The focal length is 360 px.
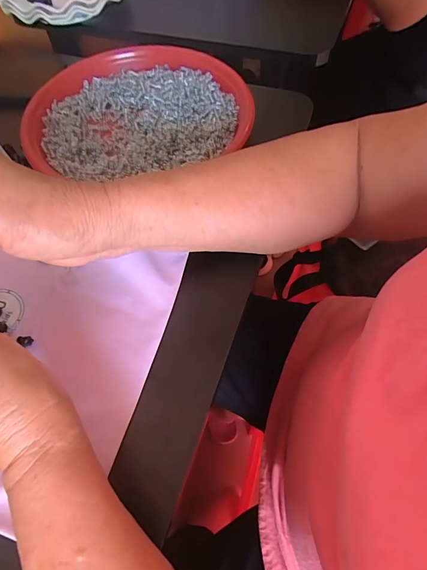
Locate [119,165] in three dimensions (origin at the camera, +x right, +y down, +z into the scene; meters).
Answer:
(-0.096, -0.118, 0.374)

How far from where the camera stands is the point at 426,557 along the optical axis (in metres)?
0.15

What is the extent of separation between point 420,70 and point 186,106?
0.44 metres

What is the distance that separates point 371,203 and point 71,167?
0.28 metres

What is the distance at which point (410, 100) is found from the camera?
64.8 centimetres

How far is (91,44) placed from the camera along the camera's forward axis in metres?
0.61

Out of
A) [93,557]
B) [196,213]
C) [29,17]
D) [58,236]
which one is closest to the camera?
[93,557]

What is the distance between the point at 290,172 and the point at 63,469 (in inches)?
9.52

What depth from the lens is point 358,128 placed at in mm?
303

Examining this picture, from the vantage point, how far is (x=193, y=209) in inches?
10.11

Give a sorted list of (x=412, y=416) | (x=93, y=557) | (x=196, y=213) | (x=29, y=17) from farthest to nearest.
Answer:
(x=29, y=17) → (x=196, y=213) → (x=412, y=416) → (x=93, y=557)

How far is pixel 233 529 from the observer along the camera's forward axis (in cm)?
40.4

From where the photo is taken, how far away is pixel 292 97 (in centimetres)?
45.1

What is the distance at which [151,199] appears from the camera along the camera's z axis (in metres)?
0.24

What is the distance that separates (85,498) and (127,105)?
1.335ft

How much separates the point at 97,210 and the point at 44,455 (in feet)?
0.47

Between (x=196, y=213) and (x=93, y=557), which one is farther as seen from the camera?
(x=196, y=213)

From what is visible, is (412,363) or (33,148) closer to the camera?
(412,363)

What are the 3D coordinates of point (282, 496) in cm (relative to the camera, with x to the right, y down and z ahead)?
(6.7, 20.9, 33.5)

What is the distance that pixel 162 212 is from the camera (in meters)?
0.25

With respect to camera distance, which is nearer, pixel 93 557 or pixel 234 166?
pixel 93 557

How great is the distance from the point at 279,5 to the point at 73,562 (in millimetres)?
840

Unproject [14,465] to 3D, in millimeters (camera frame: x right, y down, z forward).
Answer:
(-100, 91, 170)
